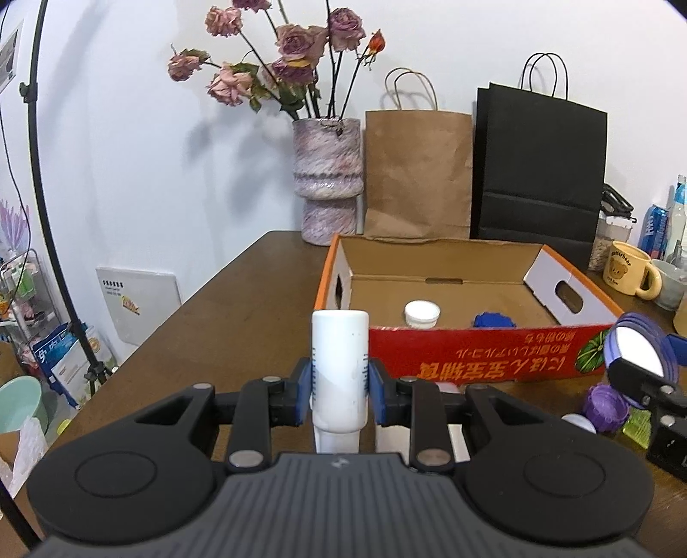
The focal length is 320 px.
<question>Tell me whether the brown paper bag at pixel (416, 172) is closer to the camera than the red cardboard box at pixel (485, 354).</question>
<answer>No.</answer>
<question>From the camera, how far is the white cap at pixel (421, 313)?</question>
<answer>14.4 inches.</answer>
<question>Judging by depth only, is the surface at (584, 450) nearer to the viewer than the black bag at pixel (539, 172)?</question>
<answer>Yes.</answer>
